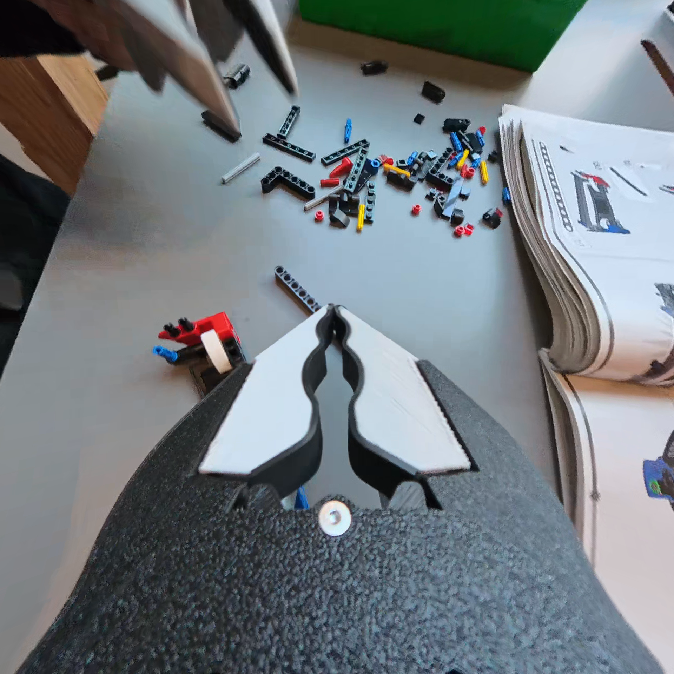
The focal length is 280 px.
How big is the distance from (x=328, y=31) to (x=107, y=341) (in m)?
0.383

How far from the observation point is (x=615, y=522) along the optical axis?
0.151 metres

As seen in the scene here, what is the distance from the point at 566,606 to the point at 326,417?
13.7 cm

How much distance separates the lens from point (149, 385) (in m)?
0.170

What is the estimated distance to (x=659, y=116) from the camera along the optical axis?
0.302m

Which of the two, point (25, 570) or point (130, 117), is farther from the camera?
point (130, 117)

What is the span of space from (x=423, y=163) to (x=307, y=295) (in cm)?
16.2

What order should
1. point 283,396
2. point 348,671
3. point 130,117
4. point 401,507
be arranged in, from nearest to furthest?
point 348,671
point 401,507
point 283,396
point 130,117

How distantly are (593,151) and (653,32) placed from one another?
0.287 meters

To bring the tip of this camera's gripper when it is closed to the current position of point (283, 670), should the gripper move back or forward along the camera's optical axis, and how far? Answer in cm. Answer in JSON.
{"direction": "back", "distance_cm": 11.6}

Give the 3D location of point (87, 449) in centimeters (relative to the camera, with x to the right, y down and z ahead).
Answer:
(-13.8, 6.2, 15.6)

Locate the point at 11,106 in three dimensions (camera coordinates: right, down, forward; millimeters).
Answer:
(-691, -490, 601)

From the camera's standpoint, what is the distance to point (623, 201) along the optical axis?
23.1 centimetres

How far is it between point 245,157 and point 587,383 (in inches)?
11.86

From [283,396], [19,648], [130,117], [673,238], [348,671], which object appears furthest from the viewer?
[130,117]

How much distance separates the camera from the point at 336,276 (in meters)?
0.206

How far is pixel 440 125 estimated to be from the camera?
0.270 metres

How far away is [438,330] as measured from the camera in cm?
19.8

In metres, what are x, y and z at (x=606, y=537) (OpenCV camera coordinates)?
(0.143, 0.106, 0.150)

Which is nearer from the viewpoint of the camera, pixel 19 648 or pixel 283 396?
pixel 283 396

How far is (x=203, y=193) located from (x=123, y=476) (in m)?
0.201

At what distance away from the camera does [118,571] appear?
0.048m

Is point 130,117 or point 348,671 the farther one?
point 130,117

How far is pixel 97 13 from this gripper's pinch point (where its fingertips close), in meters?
0.212

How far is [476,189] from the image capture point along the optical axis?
246mm

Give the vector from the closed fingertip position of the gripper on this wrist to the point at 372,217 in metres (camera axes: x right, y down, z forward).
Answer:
(0.028, -0.080, 0.070)

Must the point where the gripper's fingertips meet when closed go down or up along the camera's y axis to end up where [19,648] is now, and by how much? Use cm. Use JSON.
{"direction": "down", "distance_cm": 15.4}
